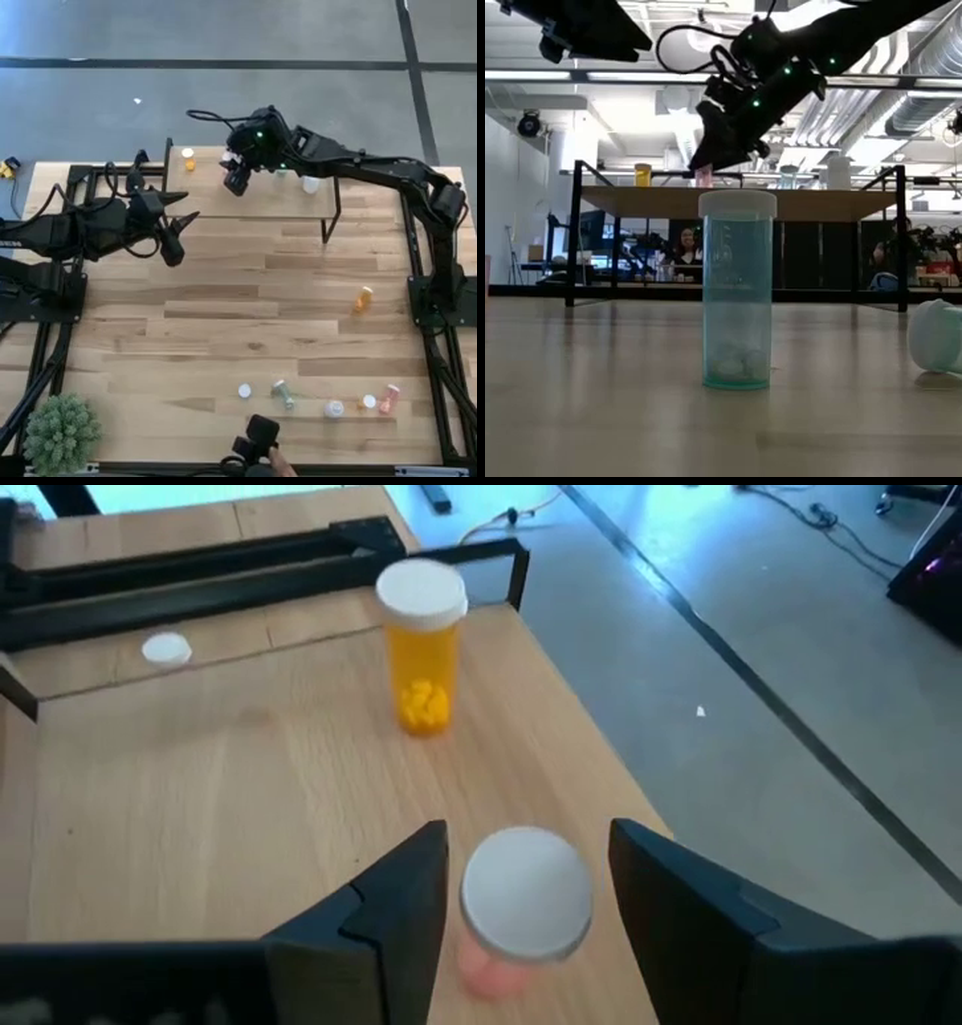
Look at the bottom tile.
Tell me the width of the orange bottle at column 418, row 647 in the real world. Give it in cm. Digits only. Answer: 2.4
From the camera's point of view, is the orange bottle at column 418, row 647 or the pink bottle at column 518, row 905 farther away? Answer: orange bottle
